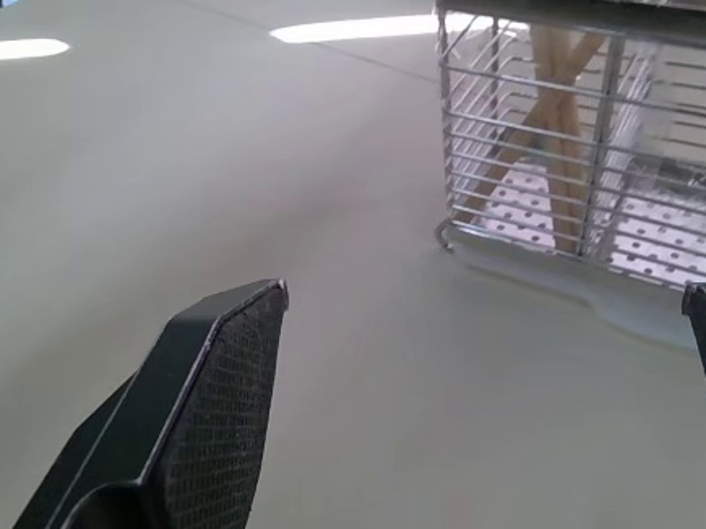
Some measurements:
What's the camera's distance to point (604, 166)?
roughly 233 millimetres
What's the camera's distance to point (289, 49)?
roughly 485 millimetres
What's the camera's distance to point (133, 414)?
roughly 64 millimetres
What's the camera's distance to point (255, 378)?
roughly 87 millimetres
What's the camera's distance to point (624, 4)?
roughly 181 millimetres
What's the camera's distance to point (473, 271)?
roughly 308 millimetres
